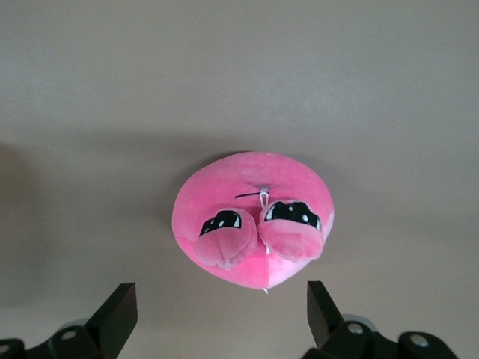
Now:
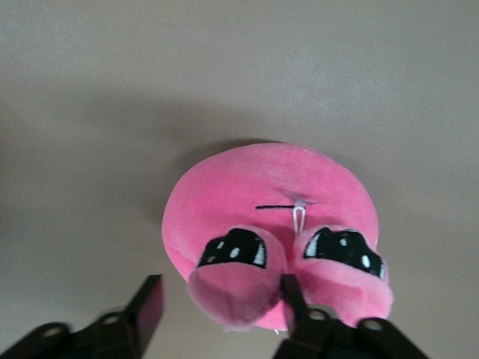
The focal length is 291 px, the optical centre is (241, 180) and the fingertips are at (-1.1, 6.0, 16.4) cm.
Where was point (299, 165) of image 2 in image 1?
[264, 165]
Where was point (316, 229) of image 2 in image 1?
[273, 203]
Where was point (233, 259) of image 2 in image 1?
[220, 226]
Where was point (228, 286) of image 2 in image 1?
[218, 241]
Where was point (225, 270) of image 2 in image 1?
[215, 233]
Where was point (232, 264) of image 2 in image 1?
[219, 229]
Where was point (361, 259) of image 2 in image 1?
[301, 217]
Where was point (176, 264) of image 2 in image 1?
[184, 249]
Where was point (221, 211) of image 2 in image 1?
[212, 203]
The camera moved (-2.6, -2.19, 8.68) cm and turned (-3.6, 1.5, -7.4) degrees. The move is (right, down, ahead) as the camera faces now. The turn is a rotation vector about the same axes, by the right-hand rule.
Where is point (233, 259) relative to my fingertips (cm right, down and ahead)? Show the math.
In image 1: (220, 226)
Lens distortion: small
With the camera's turn undone = (220, 226) rotated by (3.6, -1.5, 7.4) degrees = (208, 204)
Disparity in y = 204 - 259 = -55 px
Pixels from centre = 204 - 180 = 24 px
Depth = (focal length * move down - pixels from centre * move ahead) / disparity = (291 * (-2.19) - 24 * 8.68) / (-55) = (-637.29 - 208.32) / (-55) = -845.61 / (-55) = 15.4 cm
Right of the camera = (x - centre x) * depth / focal length = (233 - 241) * 15.4 / 291 = -0.4 cm
Down from the camera = (y - centre y) * depth / focal length = (259 - 180) * 15.4 / 291 = 4.2 cm
Offset = (right, down, depth) - fingertips = (-0.4, 4.2, 15.4) - (-1.1, 6.0, 16.4) = (0.7, -1.8, -1.0) cm
If I closed now, would that point be between the fingertips? no
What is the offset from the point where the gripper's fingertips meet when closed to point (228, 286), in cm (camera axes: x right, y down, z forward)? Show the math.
In image 1: (218, 241)
Lens distortion: small
With the camera's turn undone = (218, 241) rotated by (3.6, -1.5, 7.4) degrees = (204, 218)
Disparity in y = 218 - 286 = -68 px
Pixels from centre = 218 - 180 = 38 px
Depth = (focal length * move down - pixels from centre * move ahead) / disparity = (291 * (-2.19) - 38 * 8.68) / (-68) = (-637.29 - 329.84) / (-68) = -967.13 / (-68) = 14.2 cm
Right of the camera = (x - centre x) * depth / focal length = (228 - 241) * 14.2 / 291 = -0.6 cm
Down from the camera = (y - centre y) * depth / focal length = (286 - 180) * 14.2 / 291 = 5.2 cm
Offset = (right, down, depth) - fingertips = (-0.6, 5.2, 14.2) - (-1.1, 6.0, 16.4) = (0.5, -0.8, -2.2) cm
If I closed now, would that point be between the fingertips? yes
